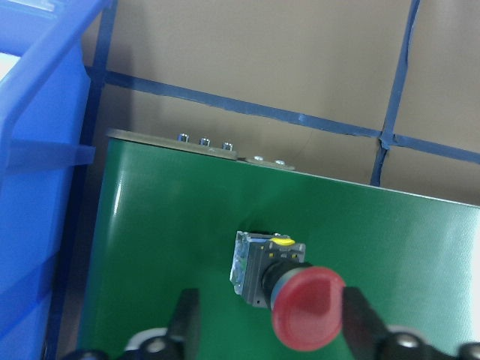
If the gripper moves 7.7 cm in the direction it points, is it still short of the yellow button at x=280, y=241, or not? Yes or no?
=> no
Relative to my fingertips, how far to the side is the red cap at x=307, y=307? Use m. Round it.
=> Roughly 0.02 m right.
